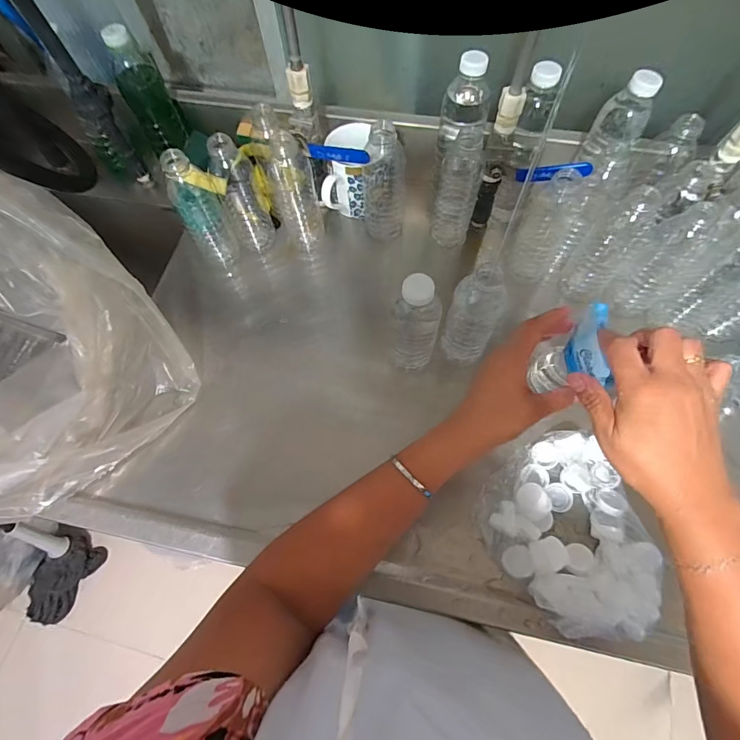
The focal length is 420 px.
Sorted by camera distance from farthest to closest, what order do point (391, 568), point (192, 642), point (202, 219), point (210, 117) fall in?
point (210, 117) > point (202, 219) > point (391, 568) > point (192, 642)

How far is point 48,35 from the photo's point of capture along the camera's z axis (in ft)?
1.69

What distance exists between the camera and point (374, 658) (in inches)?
10.39

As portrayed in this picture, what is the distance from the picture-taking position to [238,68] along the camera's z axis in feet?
2.34

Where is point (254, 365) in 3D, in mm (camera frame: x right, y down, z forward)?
(-160, -6, 582)

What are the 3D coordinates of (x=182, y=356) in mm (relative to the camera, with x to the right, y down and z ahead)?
(-245, -18, 551)

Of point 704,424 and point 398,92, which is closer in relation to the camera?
point 704,424

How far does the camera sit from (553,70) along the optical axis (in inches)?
18.65

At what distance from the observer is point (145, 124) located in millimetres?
640

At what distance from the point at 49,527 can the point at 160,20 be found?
130.9cm

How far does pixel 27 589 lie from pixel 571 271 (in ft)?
5.48

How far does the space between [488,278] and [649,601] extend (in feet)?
1.17

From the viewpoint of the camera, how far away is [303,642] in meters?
0.32

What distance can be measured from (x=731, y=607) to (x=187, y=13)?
966 millimetres

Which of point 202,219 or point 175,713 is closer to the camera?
point 175,713

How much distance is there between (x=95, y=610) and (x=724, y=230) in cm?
174.8

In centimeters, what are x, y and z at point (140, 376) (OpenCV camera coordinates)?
(-29.7, 0.8, 54.3)

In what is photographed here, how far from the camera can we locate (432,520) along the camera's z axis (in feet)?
1.63

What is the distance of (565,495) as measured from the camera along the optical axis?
486 mm

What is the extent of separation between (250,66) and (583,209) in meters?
0.59

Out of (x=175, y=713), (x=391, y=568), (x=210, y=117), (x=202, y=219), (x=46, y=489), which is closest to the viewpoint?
(x=175, y=713)

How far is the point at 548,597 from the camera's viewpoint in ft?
1.38

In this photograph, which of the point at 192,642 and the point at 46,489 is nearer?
the point at 192,642
